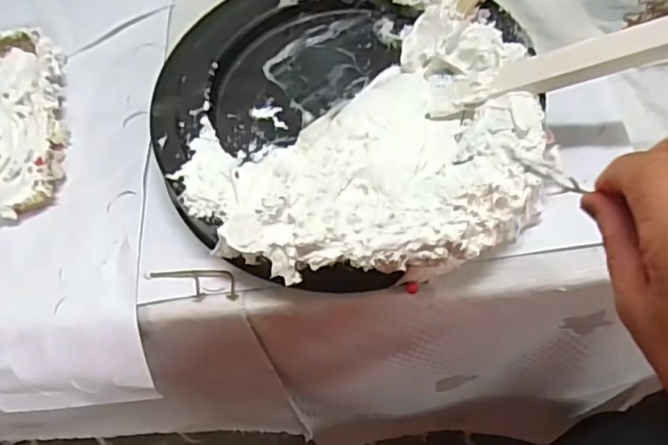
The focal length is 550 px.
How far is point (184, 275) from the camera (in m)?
0.37
